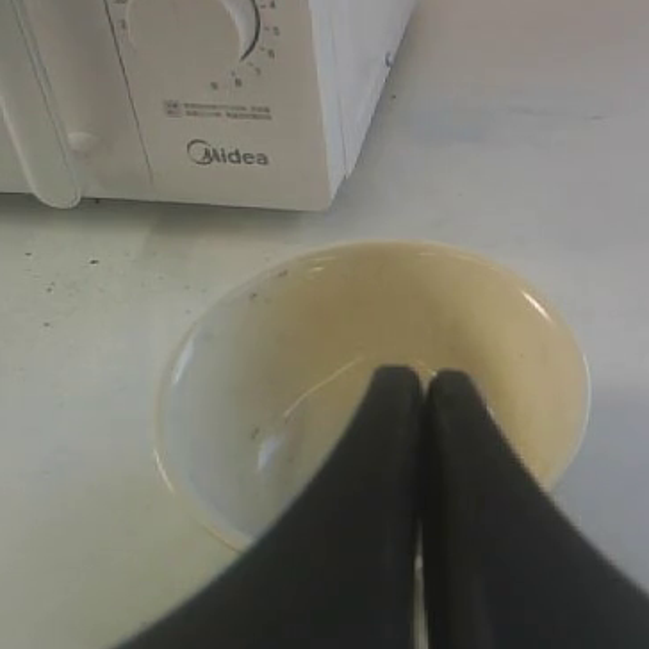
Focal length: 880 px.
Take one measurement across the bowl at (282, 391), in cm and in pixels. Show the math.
Actual size ≈ 12.9 cm
Edges: (155, 423), (573, 339)
Apparent size = √((573 - 155)² + (423 - 339)²) = 426 px
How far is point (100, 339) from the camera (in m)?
0.365
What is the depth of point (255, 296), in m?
0.302
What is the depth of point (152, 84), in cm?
35.5
